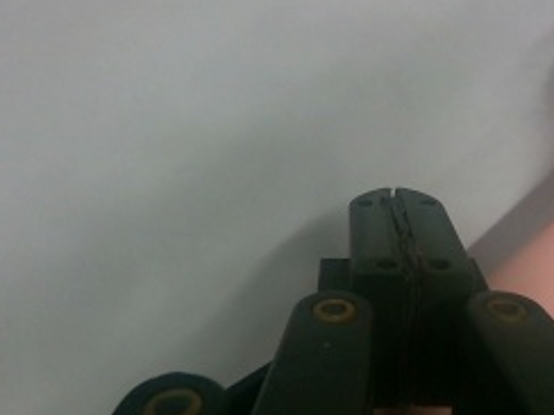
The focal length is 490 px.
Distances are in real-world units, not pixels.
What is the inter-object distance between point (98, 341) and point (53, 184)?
4.3 cm

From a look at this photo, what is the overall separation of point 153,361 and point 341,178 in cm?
6.2

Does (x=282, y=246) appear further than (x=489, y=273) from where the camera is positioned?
Yes

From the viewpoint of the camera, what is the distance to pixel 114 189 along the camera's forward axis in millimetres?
133

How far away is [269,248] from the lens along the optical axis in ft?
0.399

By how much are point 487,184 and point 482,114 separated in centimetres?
1.9

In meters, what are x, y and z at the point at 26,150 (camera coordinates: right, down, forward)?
(-0.066, -0.015, 0.141)

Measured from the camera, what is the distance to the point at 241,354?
11.5cm

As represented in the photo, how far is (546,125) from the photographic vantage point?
118mm

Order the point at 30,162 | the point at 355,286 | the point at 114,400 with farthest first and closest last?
the point at 30,162 > the point at 114,400 > the point at 355,286

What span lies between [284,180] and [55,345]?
0.220ft

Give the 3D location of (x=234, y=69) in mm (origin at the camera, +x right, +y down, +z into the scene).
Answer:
(-11, -38, 138)

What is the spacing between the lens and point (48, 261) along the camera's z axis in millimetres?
130

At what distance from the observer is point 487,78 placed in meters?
0.125

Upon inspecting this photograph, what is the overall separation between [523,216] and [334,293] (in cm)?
6.3

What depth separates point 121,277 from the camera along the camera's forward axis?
0.126 metres

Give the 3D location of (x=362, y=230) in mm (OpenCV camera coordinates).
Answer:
(16, 4, 88)

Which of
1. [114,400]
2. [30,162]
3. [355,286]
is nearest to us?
[355,286]

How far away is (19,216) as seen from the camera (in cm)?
13.5

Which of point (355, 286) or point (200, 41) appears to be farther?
point (200, 41)

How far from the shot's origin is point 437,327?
0.076 meters

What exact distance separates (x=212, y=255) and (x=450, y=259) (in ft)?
0.206

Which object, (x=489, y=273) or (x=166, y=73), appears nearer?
(x=489, y=273)
